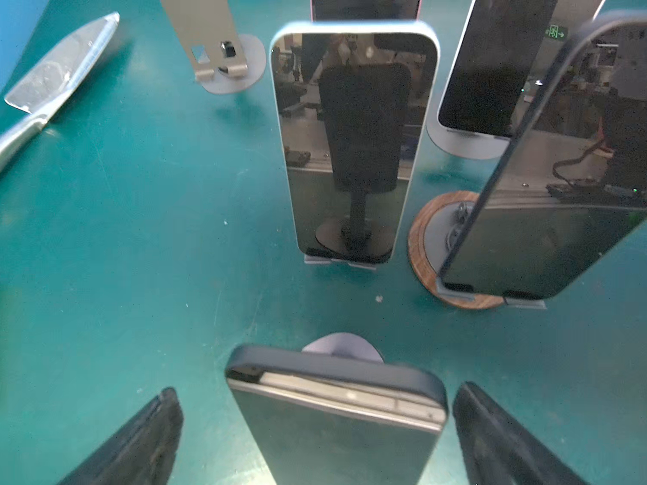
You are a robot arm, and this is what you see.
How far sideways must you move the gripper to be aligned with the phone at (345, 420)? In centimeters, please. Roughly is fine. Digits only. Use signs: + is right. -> 1
